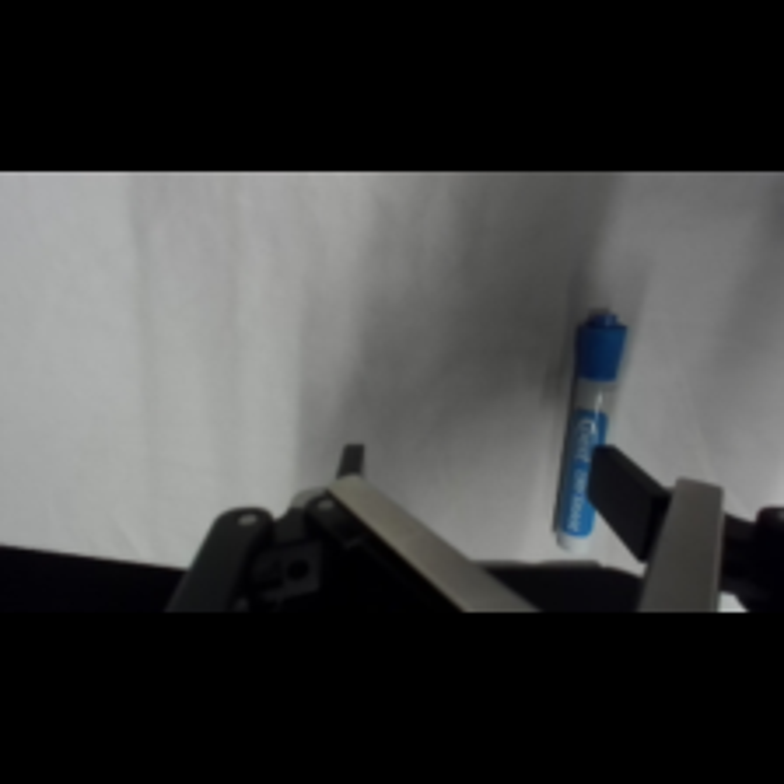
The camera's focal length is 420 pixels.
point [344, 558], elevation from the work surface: 13 cm.
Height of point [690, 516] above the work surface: 12 cm.
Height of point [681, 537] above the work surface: 13 cm.
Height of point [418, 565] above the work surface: 14 cm.
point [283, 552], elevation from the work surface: 13 cm.
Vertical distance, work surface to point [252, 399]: 0 cm.
